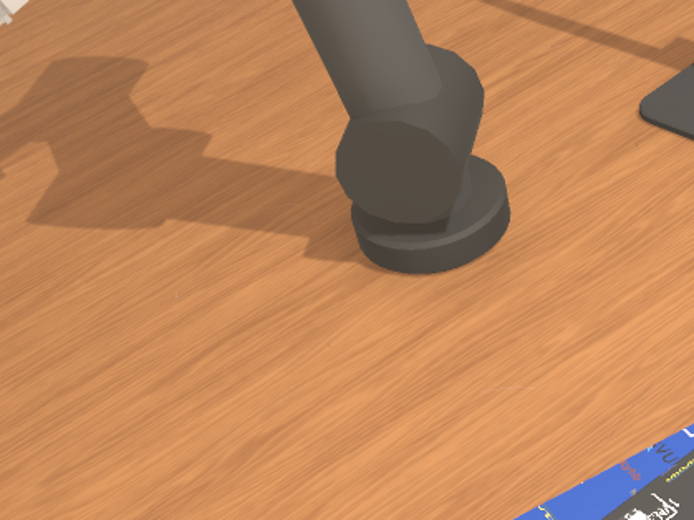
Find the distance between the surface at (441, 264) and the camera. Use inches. 37.1 inches.
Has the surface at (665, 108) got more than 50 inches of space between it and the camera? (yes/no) No.
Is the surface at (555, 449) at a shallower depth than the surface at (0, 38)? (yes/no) Yes.
